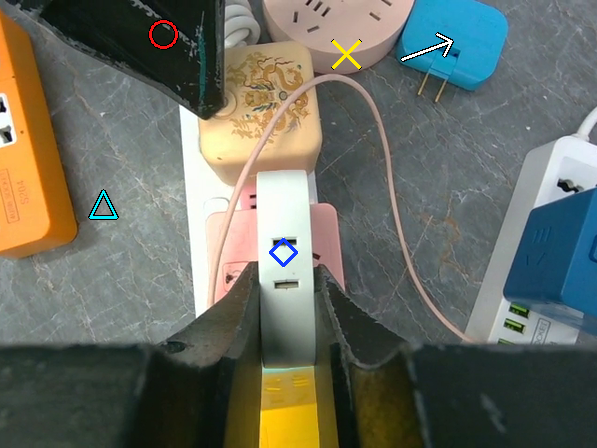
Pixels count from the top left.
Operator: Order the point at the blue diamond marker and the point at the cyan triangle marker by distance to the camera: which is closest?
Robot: the point at the blue diamond marker
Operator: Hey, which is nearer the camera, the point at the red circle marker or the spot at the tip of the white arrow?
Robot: the point at the red circle marker
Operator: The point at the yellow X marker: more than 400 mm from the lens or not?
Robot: no
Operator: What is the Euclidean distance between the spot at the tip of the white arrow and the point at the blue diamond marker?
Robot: about 212 mm
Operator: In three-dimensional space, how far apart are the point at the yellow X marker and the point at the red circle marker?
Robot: about 140 mm
